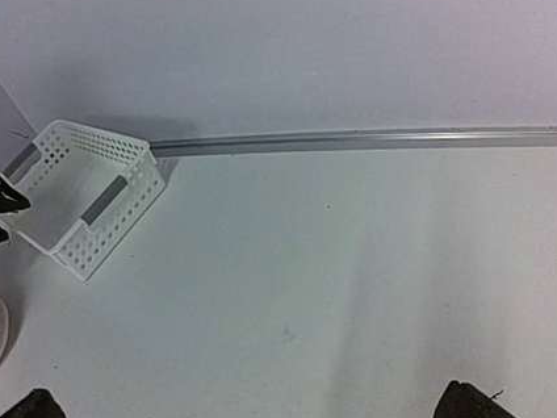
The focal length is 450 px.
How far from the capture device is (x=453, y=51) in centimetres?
50.9

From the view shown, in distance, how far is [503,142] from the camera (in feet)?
1.80

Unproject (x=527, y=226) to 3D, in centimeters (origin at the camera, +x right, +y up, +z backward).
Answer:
(27.5, -2.1, -44.7)

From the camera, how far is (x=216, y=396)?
42.8 centimetres

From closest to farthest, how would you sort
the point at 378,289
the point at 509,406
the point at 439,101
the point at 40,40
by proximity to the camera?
the point at 509,406 < the point at 378,289 < the point at 439,101 < the point at 40,40

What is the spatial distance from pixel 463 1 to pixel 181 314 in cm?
48.8

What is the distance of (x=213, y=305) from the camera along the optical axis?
502 mm

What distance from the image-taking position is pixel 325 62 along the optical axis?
573 millimetres

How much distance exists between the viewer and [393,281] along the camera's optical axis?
18.04 inches

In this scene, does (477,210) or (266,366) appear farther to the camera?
(477,210)

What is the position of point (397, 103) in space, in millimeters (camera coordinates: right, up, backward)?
(164, 143, -592)

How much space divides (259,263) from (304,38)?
0.29m

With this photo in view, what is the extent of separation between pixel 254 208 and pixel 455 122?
0.992 ft

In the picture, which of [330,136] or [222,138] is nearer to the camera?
[330,136]

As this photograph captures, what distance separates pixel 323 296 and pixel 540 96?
0.38 metres

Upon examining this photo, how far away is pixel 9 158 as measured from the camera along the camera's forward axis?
80.2 centimetres

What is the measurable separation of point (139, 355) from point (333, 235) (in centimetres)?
26.2

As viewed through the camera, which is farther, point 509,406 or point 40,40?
point 40,40

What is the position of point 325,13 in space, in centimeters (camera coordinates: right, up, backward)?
(5.9, 23.8, -51.6)

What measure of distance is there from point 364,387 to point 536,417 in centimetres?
16.4

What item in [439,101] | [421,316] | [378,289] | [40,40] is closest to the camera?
[421,316]

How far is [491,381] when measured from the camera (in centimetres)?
36.0

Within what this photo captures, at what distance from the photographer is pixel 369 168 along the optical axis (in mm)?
569
